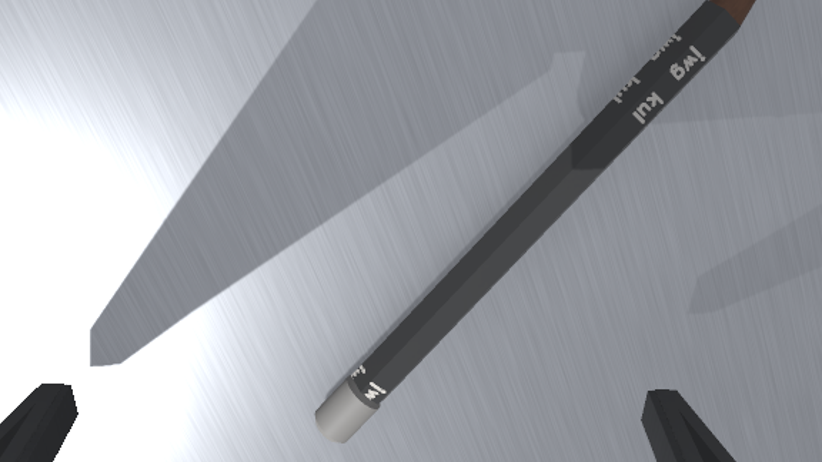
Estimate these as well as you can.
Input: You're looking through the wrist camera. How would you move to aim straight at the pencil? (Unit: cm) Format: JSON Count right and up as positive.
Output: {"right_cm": 2.7, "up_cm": 2.7}
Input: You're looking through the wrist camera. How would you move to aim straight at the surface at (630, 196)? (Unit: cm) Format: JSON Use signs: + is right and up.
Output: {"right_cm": 4.2, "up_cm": 2.4}
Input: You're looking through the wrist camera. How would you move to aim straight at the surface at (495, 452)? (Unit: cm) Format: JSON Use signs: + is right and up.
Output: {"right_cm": 2.2, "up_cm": -2.1}
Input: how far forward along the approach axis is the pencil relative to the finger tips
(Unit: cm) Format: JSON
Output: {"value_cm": 1.2}
